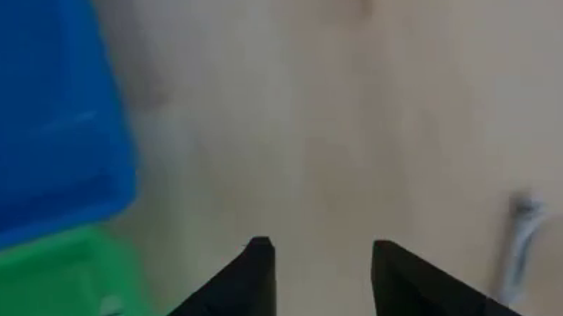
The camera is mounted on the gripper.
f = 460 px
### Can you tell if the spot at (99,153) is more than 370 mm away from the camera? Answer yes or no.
No

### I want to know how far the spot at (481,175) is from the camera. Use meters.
0.21

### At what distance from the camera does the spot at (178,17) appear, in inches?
8

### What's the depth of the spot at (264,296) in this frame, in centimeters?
8

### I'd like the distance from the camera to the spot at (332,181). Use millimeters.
205

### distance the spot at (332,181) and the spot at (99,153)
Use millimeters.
101

